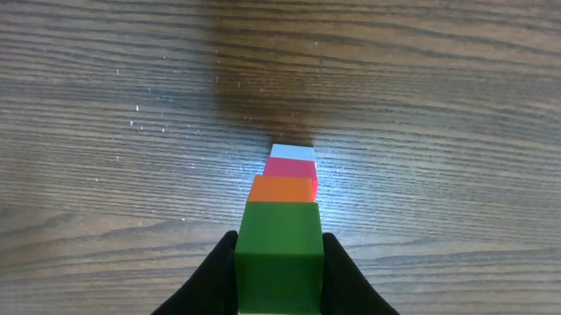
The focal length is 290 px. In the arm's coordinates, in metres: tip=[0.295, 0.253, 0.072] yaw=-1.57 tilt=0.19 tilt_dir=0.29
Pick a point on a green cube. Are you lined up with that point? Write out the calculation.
Green cube: at (280, 232)
Spot straight below the gripper: (280, 248)
Error right in the image ~ 0.000 m
Error up in the image ~ 0.012 m
Image right, in the arm's axes = (cos(yaw), sin(yaw)) = (cos(-1.57), sin(-1.57)) = (0.001, -1.000)
Image up, in the arm's axes = (-sin(yaw), cos(yaw)) = (1.000, 0.001)
Move = error right * image right + error up * image up = 0.000 * (0.001, -1.000) + 0.012 * (1.000, 0.001) = (0.012, 0.000) m
Goal = tip + move = (0.295, 0.253) + (0.012, 0.000) = (0.307, 0.253) m
Distance to move = sqrt(0.012**2 + 0.000**2) = 0.012 m
Lined up (within 0.02 m)? 0.012 < 0.02, so yes
